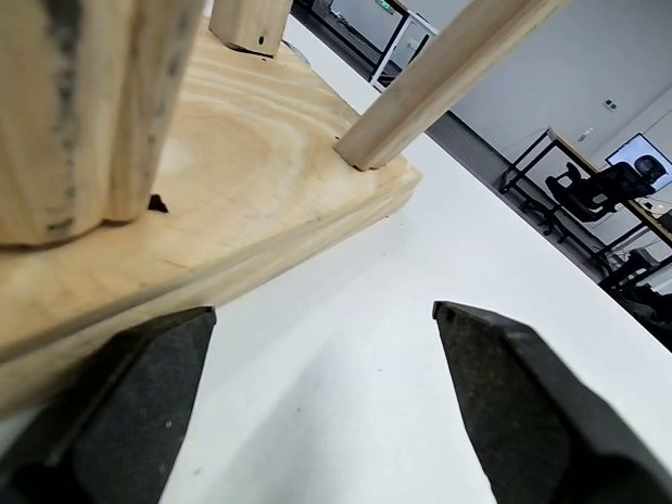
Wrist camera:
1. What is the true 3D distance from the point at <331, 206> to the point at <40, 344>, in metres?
about 0.103 m
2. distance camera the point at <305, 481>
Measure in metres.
about 0.091 m
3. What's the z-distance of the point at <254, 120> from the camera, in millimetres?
about 158 mm
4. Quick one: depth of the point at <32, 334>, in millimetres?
about 61 mm
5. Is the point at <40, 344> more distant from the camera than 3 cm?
yes
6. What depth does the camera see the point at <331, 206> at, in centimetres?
about 14.1 cm
